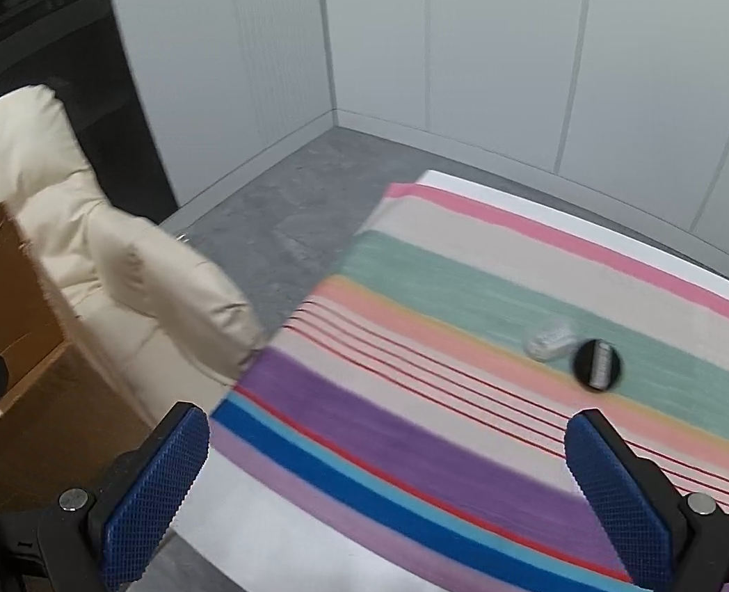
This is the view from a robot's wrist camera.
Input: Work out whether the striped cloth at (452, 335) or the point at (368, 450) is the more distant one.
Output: striped cloth at (452, 335)
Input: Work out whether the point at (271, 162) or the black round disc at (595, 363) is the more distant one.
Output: point at (271, 162)
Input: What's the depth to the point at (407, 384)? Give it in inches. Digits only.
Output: 14.8
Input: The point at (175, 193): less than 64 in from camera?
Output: Yes.
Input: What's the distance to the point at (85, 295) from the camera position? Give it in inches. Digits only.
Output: 20.9
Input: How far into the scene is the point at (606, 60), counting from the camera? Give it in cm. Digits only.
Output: 85.9
